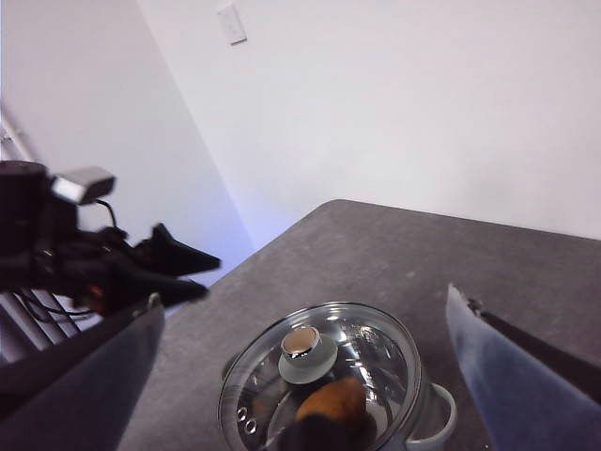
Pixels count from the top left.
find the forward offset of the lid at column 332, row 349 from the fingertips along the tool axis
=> 25.3 centimeters
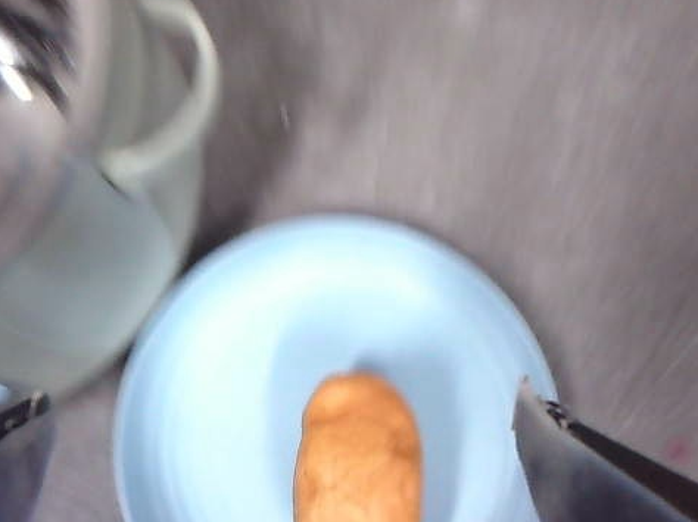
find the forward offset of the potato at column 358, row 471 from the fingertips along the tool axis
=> 10.0 centimeters
